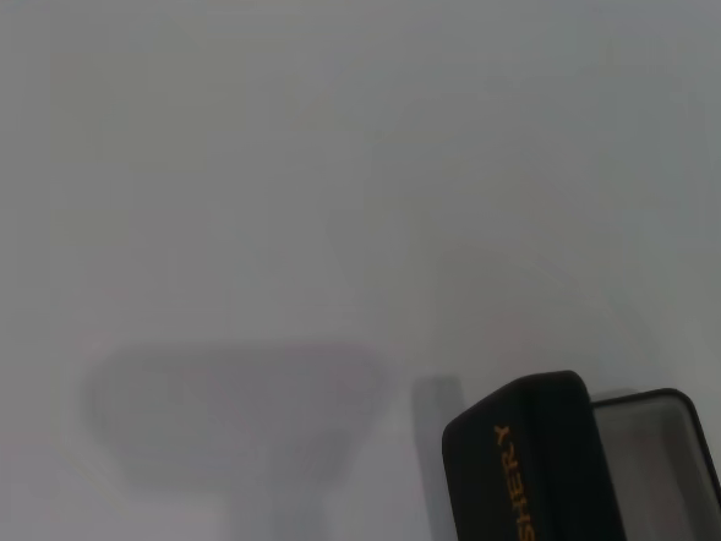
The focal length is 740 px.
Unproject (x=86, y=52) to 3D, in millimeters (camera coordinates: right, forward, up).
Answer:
(-156, 426, 124)

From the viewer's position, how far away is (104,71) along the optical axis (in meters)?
0.420

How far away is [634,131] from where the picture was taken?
0.395m

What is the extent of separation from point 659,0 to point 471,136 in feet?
0.433

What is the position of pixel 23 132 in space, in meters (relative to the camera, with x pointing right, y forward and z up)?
(-0.185, 0.412, 0.076)

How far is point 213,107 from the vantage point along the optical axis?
0.410 metres

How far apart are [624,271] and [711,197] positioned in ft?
0.200

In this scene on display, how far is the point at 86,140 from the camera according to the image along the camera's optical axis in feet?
1.339

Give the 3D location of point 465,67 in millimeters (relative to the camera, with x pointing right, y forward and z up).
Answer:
(57, 409, 111)

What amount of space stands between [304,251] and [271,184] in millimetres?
42

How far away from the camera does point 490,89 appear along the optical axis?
40.5 centimetres

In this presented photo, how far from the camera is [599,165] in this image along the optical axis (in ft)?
1.279

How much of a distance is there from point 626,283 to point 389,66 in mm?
170

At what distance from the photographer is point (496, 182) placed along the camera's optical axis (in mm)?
389

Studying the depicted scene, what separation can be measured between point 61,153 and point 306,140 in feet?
0.436

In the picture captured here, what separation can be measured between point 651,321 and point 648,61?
0.472 feet

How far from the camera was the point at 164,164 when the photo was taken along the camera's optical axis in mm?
401

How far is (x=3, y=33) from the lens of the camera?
0.435m
